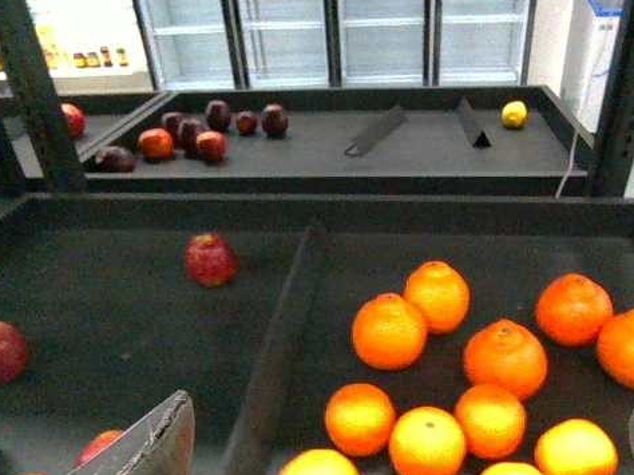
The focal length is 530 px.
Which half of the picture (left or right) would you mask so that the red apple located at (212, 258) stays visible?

right

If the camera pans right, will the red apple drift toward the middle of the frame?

no

